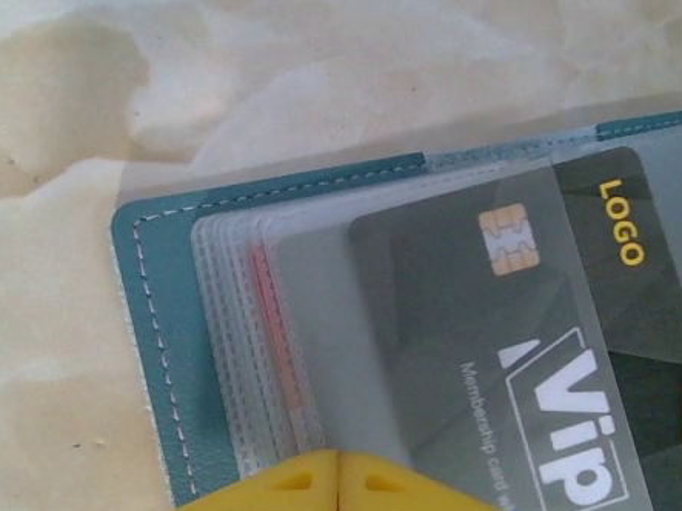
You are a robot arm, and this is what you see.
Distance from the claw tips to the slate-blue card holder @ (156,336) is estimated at 37 millimeters.
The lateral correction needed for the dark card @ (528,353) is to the right.
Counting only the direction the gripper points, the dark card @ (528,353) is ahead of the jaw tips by 17 millimeters.
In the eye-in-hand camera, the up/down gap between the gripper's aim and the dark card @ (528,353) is 13 millimeters up.
